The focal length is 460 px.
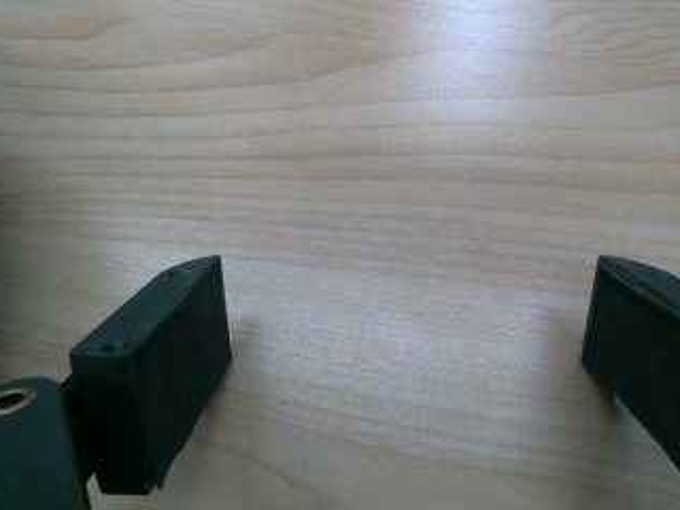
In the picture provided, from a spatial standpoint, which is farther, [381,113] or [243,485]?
[381,113]

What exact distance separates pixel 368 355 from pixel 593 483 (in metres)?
0.051

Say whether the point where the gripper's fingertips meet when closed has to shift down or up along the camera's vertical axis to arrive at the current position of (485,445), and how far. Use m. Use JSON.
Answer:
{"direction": "down", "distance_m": 0.032}

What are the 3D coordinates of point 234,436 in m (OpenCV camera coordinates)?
(-0.021, 0.037, 0.096)

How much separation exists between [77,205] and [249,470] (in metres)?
0.084

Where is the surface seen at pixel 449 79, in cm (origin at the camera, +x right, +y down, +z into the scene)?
(3.4, -5.5, 14.2)

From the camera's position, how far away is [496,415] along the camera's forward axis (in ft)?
0.309

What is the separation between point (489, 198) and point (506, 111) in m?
0.033

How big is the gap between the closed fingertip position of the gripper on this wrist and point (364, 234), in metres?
0.016

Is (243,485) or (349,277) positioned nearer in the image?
(243,485)

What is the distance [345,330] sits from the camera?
10.5 cm

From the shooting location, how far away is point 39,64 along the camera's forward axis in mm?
155

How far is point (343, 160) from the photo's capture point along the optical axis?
0.424ft

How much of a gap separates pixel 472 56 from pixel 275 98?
0.065m

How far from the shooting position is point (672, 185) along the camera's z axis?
0.119 meters

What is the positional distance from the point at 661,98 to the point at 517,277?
0.081m

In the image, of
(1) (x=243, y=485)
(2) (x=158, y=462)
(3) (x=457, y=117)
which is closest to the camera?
(2) (x=158, y=462)

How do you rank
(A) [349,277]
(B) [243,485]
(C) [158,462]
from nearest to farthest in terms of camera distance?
(C) [158,462]
(B) [243,485]
(A) [349,277]

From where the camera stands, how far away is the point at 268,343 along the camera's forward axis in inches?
4.14

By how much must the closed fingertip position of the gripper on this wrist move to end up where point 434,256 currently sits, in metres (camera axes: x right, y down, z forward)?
(0.007, -0.006, 0.002)

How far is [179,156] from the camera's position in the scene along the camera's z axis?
0.437 ft

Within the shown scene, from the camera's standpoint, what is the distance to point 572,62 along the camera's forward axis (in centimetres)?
14.3

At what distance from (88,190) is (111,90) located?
0.038 m

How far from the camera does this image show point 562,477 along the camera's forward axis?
0.088 metres

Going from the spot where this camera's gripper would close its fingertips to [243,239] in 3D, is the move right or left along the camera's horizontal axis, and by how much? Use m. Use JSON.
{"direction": "left", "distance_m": 0.040}

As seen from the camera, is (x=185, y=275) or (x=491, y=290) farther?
(x=491, y=290)

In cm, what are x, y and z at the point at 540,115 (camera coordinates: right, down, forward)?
(6.0, -4.1, 13.3)
